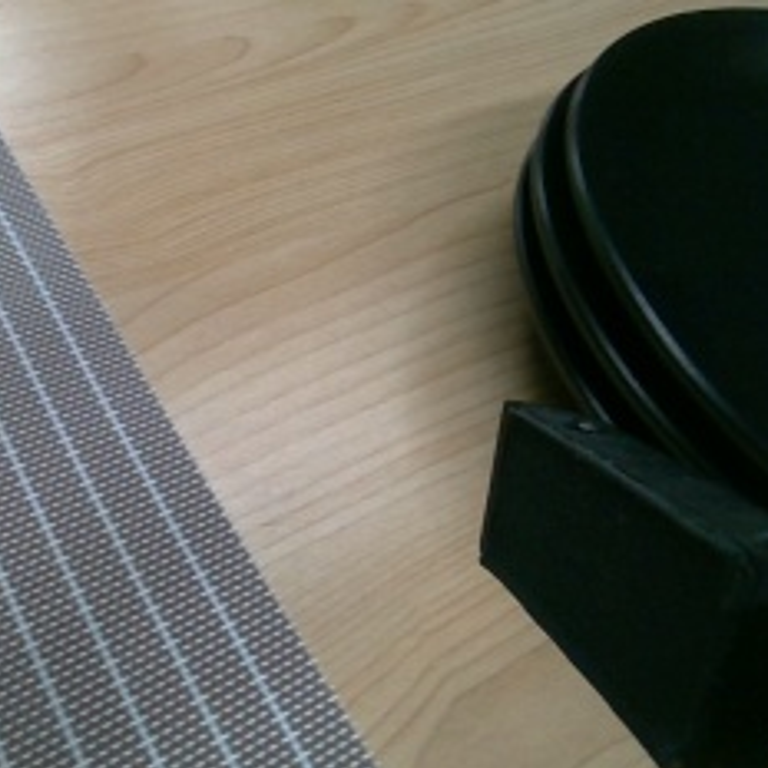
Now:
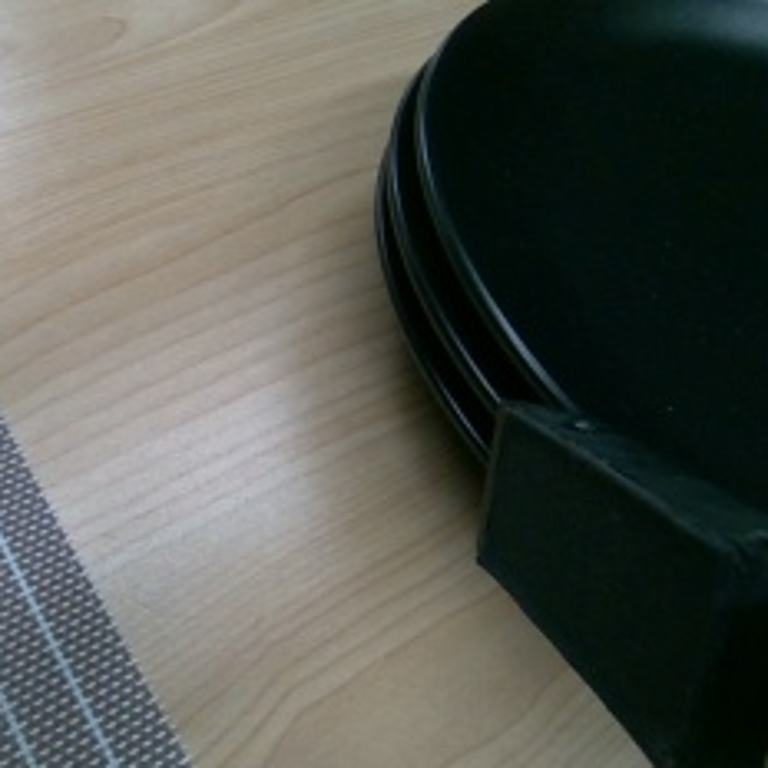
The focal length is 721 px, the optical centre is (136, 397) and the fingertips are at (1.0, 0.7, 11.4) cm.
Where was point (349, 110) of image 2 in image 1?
[465, 134]
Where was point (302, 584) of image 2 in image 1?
[452, 578]
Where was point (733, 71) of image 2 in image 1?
out of view
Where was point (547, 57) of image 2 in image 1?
[675, 91]
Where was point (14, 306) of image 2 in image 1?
[167, 307]
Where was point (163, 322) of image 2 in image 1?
[306, 329]
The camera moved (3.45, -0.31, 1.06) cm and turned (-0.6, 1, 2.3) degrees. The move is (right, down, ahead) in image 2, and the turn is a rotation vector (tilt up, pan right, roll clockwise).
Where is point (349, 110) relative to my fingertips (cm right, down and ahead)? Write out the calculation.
Same point in image 1: (465, 134)
Lens distortion: small
Without the rotation = (465, 134) rotated by (0.6, -1, -2.3) degrees = (440, 115)
Disparity in x = 440 - 349 = 91 px
Pixels from centre = 440 - 136 = 304 px
Depth = (focal length * move right - pixels from centre * move ahead) / disparity = (721 * 3.45 - 304 * 1.06) / 91 = (2487.45 - 322.24) / 91 = 2165.21 / 91 = 23.8 cm
Right of the camera = (x - centre x) * depth / focal length = (349 - 136) * 23.8 / 721 = 7.0 cm
Down from the camera = (y - centre y) * depth / focal length = (110 - 397) * 23.8 / 721 = -9.5 cm
From the fingertips = (right, down, depth) - fingertips = (7.0, -9.5, 23.8) - (1.0, 0.7, 11.4) = (6.0, -10.2, 12.4) cm
Between the fingers? no
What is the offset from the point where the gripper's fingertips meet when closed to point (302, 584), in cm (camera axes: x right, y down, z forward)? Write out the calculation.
Same point in image 1: (452, 578)
Lens distortion: small
Without the rotation = (452, 578) rotated by (0.6, -1, -2.3) degrees = (443, 556)
Disparity in x = 443 - 302 = 141 px
Pixels from centre = 443 - 136 = 307 px
Depth = (focal length * move right - pixels from centre * move ahead) / disparity = (721 * 3.45 - 307 * 1.06) / 141 = (2487.45 - 325.42) / 141 = 2162.03 / 141 = 15.3 cm
Right of the camera = (x - centre x) * depth / focal length = (302 - 136) * 15.3 / 721 = 3.5 cm
Down from the camera = (y - centre y) * depth / focal length = (584 - 397) * 15.3 / 721 = 4.0 cm
From the fingertips = (right, down, depth) - fingertips = (3.5, 4.0, 15.3) - (1.0, 0.7, 11.4) = (2.5, 3.3, 3.9) cm
Between the fingers? no
